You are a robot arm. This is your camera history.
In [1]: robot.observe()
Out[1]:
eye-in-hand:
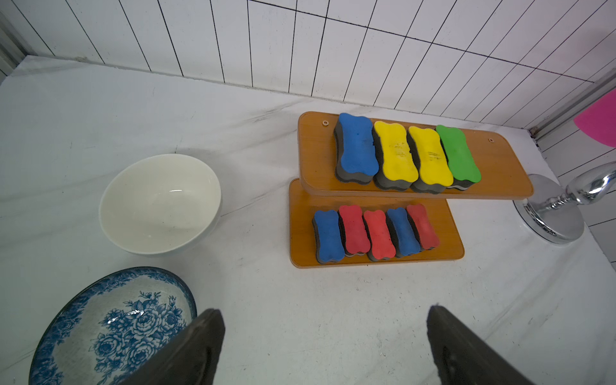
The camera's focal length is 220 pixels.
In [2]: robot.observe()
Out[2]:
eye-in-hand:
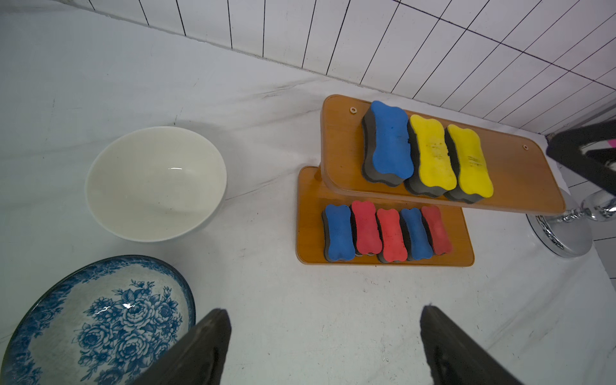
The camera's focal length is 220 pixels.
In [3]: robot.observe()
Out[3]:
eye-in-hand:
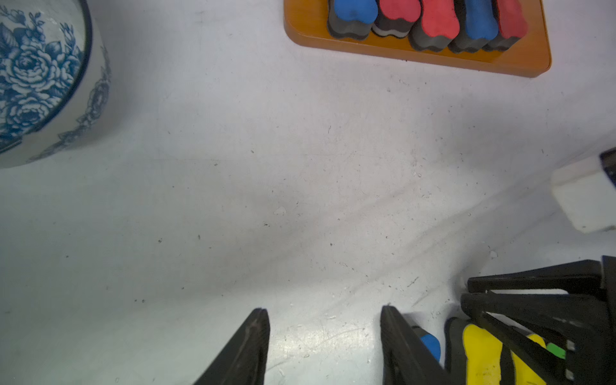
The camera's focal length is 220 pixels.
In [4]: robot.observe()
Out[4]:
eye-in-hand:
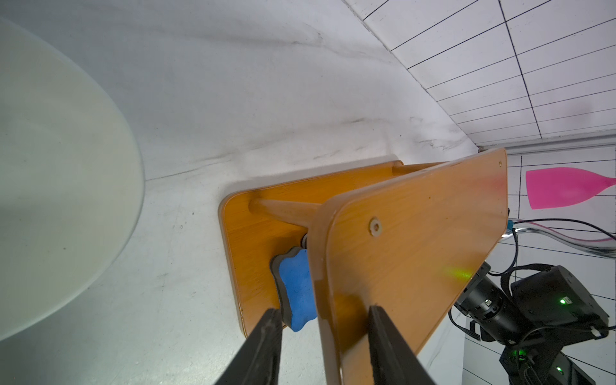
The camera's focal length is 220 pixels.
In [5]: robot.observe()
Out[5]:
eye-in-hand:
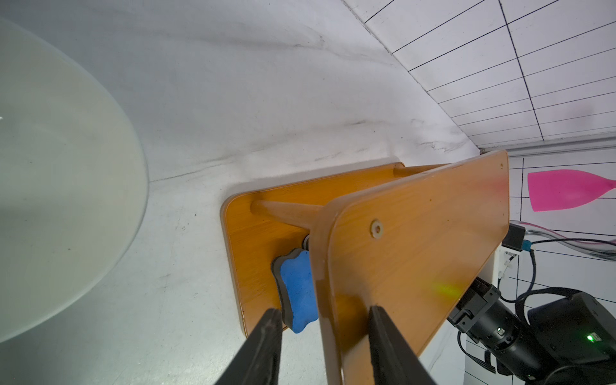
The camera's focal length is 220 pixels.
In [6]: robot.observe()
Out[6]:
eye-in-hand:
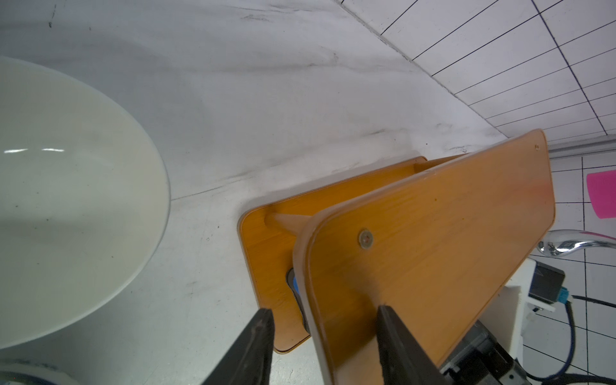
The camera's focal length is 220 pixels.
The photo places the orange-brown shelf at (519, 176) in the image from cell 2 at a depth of 238 millimeters.
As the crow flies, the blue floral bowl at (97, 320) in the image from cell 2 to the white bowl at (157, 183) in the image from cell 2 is 137 millimeters.
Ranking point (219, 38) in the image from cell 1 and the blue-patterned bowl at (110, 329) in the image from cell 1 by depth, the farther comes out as point (219, 38) in the image from cell 1.
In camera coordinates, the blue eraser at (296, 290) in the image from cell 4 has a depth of 204 millimeters.
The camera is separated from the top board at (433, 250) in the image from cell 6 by 111 millimeters.
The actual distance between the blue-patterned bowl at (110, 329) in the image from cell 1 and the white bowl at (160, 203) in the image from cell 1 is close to 138 millimeters.
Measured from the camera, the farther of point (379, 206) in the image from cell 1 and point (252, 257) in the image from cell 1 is point (379, 206) in the image from cell 1.
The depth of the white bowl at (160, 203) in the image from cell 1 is 291 millimeters.
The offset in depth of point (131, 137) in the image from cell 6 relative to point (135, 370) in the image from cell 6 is -38 millimeters.
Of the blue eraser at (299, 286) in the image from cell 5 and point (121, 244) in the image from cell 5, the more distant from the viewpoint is the blue eraser at (299, 286) in the image from cell 5.
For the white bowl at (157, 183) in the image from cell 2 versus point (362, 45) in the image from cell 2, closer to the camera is the white bowl at (157, 183) in the image from cell 2.
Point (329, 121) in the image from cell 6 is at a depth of 262 millimeters.
